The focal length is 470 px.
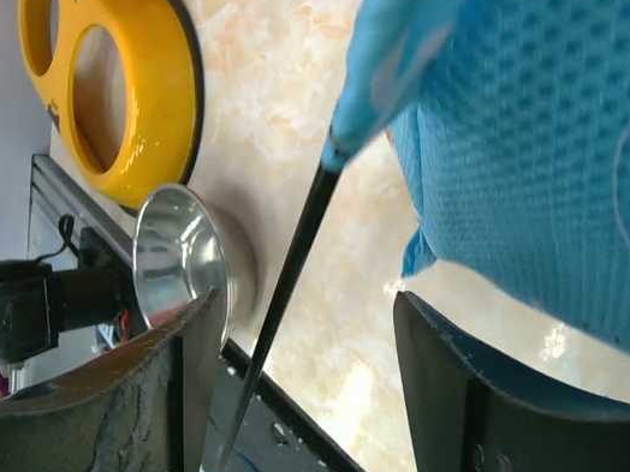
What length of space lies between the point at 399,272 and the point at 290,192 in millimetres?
96

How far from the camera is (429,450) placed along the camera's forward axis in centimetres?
10.5

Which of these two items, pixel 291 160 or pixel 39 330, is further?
pixel 39 330

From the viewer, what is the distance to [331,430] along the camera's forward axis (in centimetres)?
31.2

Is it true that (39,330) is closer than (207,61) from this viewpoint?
No

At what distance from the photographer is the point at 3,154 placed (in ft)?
2.106

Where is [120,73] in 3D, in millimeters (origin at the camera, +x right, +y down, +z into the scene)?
(-193, -162, 469)

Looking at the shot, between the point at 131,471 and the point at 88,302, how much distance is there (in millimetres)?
431

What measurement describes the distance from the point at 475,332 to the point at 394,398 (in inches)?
2.72

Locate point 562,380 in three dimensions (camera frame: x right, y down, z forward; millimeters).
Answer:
(111, 65, 208)

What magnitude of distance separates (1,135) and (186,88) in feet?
1.338

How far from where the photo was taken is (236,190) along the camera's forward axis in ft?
1.177

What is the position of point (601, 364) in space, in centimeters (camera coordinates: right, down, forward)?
(12.1, 5.4, 19.6)

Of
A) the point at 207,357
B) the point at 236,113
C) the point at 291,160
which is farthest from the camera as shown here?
the point at 236,113

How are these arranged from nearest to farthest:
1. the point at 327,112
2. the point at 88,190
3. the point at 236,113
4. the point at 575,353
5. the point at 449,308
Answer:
the point at 575,353 → the point at 449,308 → the point at 327,112 → the point at 236,113 → the point at 88,190

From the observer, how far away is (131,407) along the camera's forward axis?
0.074 meters

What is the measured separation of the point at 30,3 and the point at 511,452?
2.186ft

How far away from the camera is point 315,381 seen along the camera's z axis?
31.8 centimetres

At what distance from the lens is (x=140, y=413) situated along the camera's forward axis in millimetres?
77

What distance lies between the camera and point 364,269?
280mm

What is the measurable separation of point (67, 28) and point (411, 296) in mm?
453

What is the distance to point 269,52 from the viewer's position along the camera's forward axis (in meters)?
0.319
